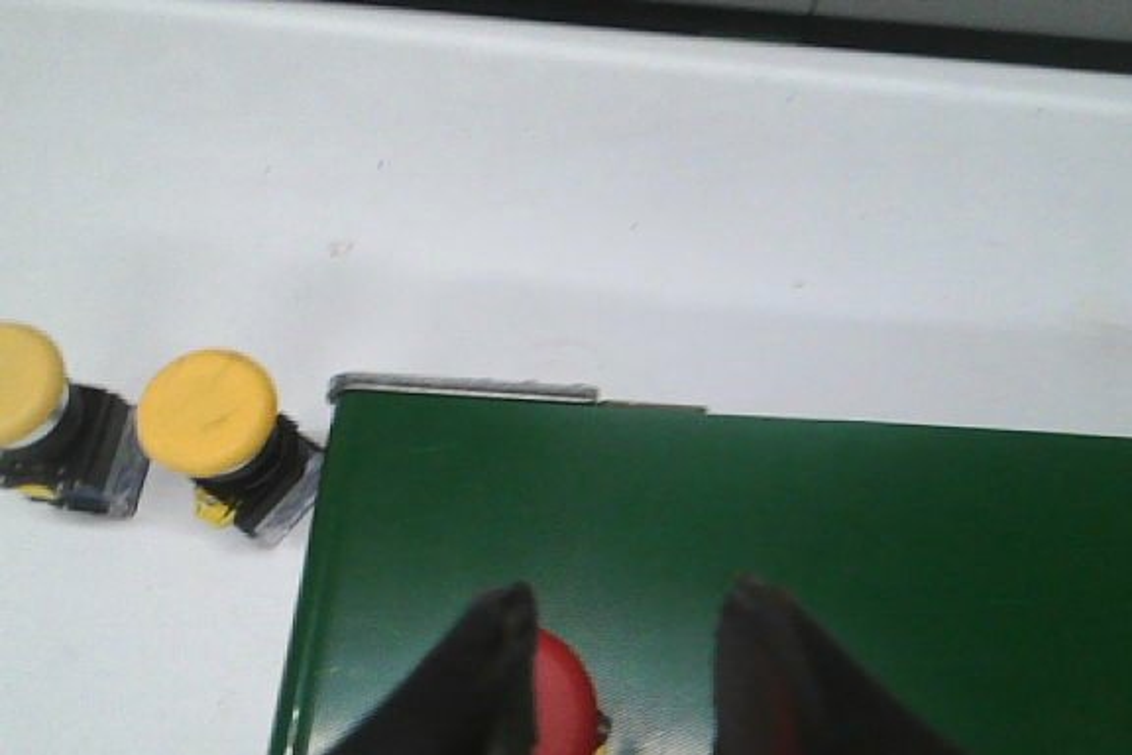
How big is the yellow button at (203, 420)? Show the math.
Actual size ≈ 3.7 cm
Opposite edges: (178, 471), (237, 353)
Size in the image = sqrt((237 - 178)^2 + (471 - 353)^2) = 132 px
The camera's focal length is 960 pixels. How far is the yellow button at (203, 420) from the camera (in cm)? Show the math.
Distance = focal length * actual size / size in the image = 960 * 3.7 / 132 = 26.9 cm
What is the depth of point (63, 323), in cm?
35.9
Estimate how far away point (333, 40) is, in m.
0.410
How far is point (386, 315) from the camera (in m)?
0.366
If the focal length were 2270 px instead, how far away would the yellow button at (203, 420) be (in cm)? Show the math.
Distance = focal length * actual size / size in the image = 2270 * 3.7 / 132 = 63.6 cm
